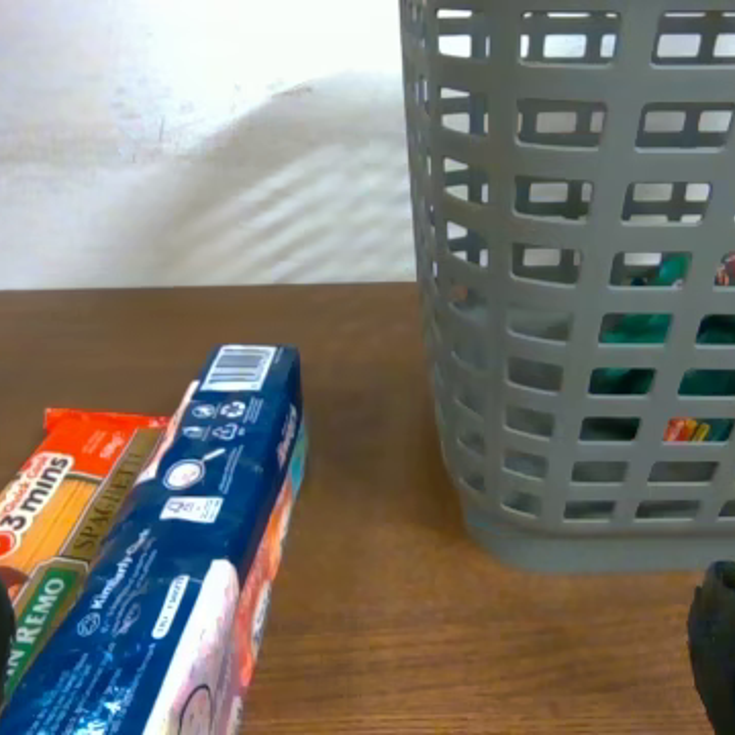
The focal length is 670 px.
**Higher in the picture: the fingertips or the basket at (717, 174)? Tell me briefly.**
The basket at (717, 174) is higher in the picture.

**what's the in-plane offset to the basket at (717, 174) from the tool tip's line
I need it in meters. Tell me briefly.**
Approximately 0.101m to the right and 0.039m up.

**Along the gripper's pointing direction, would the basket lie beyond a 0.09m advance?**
yes

